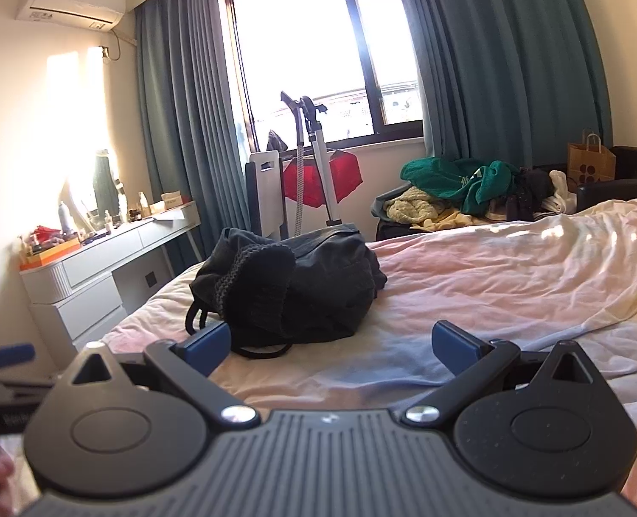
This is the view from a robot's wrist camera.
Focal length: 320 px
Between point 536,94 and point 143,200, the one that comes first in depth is point 536,94.
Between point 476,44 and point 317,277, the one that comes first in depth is point 317,277.
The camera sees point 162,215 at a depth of 1.64m.
